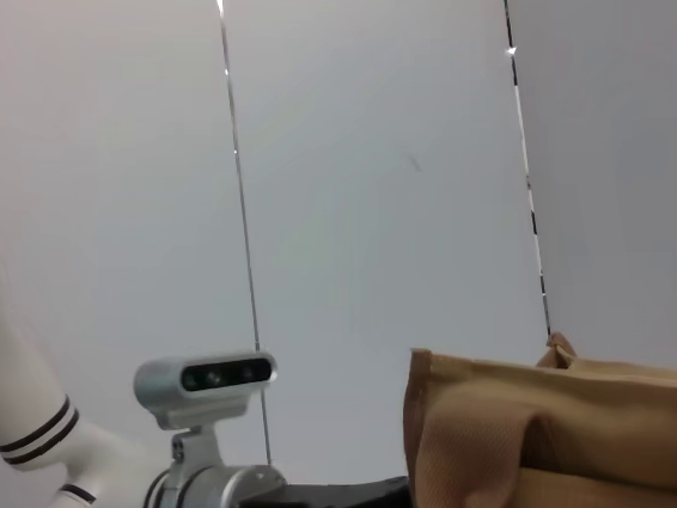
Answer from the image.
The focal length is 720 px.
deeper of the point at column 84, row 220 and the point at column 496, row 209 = point at column 496, row 209
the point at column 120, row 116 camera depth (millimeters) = 848
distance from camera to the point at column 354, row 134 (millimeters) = 930
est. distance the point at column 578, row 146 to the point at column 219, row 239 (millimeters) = 456
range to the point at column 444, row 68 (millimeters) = 973
